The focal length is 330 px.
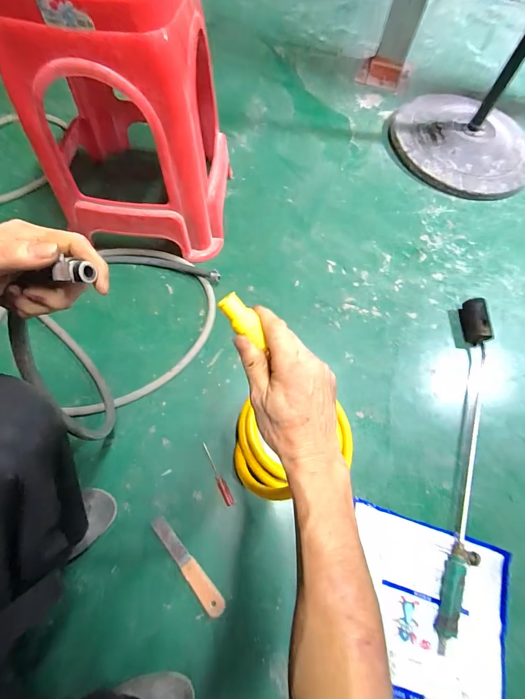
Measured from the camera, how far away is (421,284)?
838mm

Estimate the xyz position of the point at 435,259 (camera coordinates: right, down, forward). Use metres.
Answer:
(0.458, -0.239, 0.877)

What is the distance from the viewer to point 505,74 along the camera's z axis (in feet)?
2.928

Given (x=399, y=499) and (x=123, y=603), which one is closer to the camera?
(x=123, y=603)

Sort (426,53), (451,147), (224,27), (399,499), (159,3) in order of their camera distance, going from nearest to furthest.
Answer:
1. (159,3)
2. (399,499)
3. (451,147)
4. (224,27)
5. (426,53)

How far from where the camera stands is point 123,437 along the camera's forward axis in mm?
644

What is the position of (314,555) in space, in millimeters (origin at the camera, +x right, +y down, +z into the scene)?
(38, 150, 242)

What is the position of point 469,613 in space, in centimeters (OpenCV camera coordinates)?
(35.6, 45.3, 56.9)

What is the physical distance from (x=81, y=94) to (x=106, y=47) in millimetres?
459

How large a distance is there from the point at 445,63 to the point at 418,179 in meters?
0.720

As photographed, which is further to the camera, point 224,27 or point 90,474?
point 224,27

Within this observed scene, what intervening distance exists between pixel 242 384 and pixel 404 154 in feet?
2.841

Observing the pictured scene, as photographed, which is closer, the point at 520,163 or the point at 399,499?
the point at 399,499

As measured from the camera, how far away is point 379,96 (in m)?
1.140

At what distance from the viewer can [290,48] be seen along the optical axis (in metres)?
1.218

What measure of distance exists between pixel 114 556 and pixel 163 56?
79.9cm

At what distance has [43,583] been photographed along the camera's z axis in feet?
1.109

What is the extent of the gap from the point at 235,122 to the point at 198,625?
123.3 centimetres

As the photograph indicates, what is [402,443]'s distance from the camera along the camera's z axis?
671mm

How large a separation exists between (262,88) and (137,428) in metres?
1.131

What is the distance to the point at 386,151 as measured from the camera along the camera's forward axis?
1023 mm

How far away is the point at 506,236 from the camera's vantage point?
920 millimetres

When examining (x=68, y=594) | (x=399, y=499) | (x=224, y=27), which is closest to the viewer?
(x=68, y=594)
